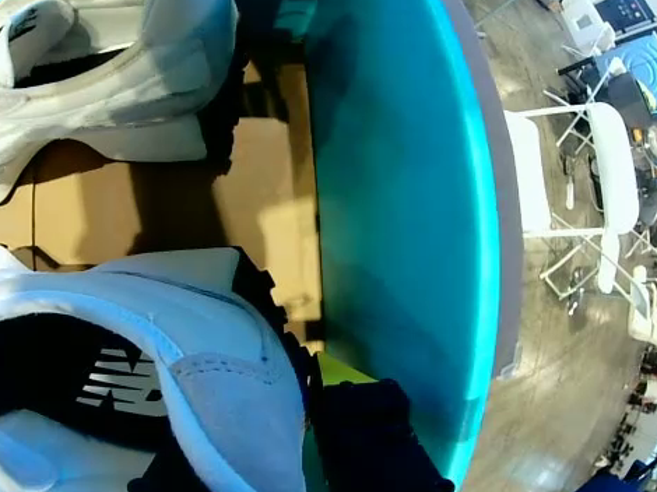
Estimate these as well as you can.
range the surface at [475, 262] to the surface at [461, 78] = 5.2 centimeters
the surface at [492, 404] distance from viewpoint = 137.6 centimeters
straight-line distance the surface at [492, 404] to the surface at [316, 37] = 190.7 centimeters
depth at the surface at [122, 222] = 15.6 centimeters
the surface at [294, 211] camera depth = 19.1 centimeters
